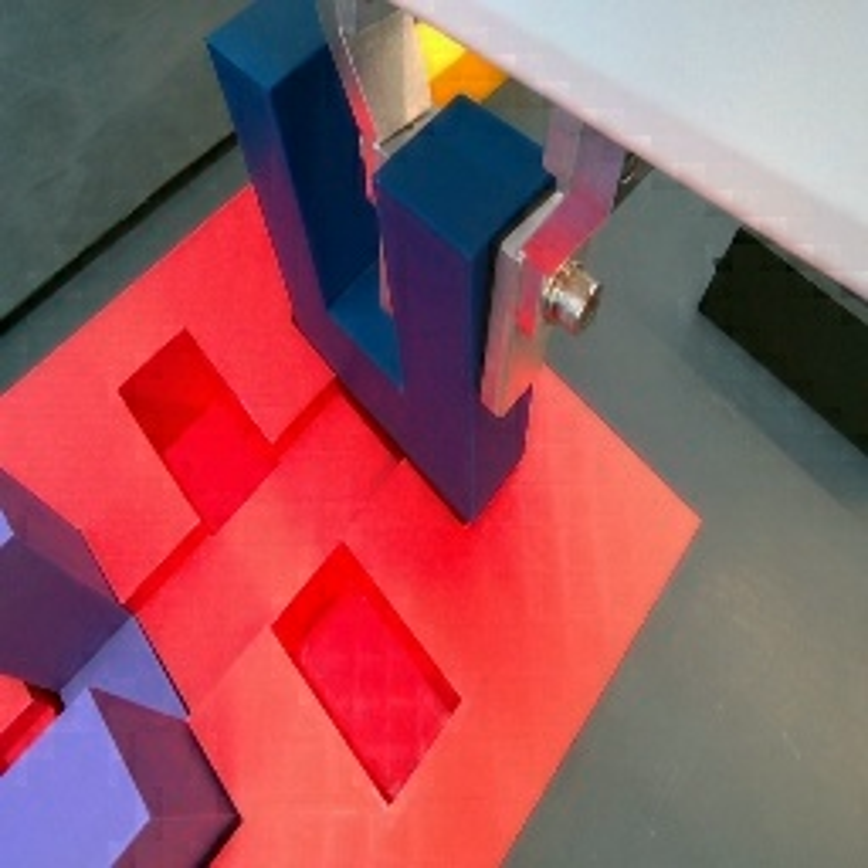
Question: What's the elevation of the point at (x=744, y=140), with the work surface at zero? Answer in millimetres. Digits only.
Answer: 197

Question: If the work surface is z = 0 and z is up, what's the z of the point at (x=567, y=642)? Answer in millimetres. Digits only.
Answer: 53

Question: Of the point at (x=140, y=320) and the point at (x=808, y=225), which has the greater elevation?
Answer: point at (x=808, y=225)

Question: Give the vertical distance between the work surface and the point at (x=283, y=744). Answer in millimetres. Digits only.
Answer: 52

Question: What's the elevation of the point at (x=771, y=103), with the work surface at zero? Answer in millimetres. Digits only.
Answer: 199

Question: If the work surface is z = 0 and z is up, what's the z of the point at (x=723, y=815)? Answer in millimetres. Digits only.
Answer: 0

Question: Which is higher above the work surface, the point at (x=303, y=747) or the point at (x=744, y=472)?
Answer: point at (x=303, y=747)

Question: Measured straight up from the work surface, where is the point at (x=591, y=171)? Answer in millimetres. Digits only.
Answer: 170

